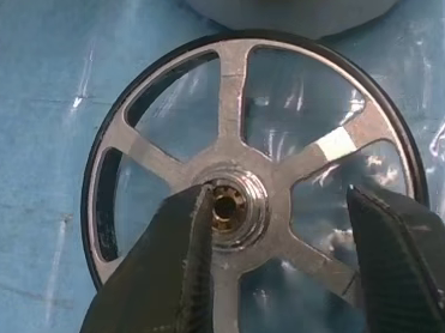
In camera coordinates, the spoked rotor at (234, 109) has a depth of 13 cm.
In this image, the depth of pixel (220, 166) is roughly 12 cm.
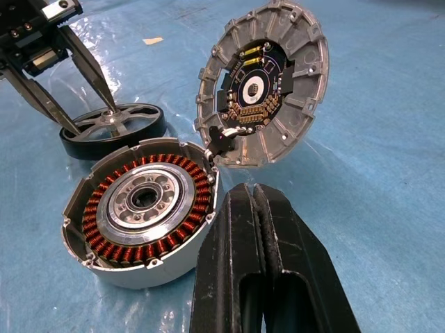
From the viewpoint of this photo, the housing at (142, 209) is 16 cm away.
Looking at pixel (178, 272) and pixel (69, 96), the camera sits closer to pixel (178, 272).
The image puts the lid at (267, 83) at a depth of 15 cm.
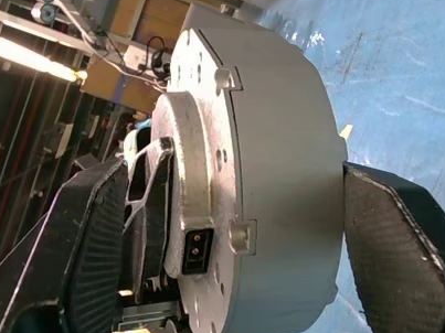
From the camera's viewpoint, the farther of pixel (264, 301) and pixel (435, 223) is pixel (264, 301).
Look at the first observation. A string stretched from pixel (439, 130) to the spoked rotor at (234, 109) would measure 6 cm.
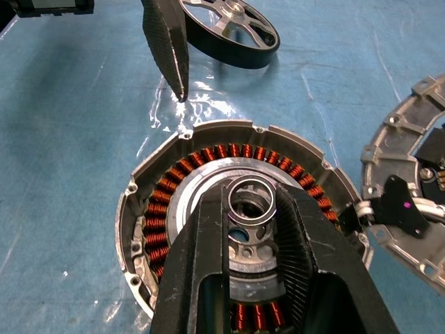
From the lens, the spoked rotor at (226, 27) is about 19 cm away.
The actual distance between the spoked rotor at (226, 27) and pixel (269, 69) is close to 5 cm.
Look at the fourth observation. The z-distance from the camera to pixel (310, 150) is 13 cm.
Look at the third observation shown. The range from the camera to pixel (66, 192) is 8 cm.
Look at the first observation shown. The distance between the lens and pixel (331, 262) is 11 cm.
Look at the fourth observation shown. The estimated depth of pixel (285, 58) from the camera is 22 cm.
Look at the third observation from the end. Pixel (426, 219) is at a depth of 16 cm.
